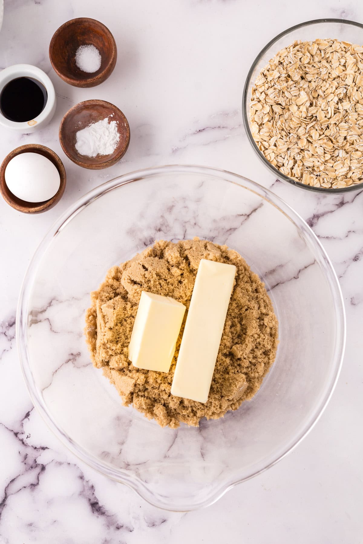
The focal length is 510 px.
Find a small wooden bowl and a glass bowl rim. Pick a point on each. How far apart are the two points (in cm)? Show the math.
Small wooden bowl: pixel (70, 46), depth ≈ 46.2 cm
Glass bowl rim: pixel (24, 325), depth ≈ 43.9 cm
Gap across the image ≈ 25.5 cm
Depth gap = 46.2 − 43.9 = 2.3 cm
Distance = √(gap across the image² + depth gap²) = √(25.5² + 2.3²) = 25.6 cm
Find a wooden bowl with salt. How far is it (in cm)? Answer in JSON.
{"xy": [85, 121], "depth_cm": 45.6}
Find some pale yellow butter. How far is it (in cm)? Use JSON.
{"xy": [203, 331], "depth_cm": 38.8}
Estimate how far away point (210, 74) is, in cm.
46.9
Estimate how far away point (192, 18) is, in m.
0.469
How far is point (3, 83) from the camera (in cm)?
45.4
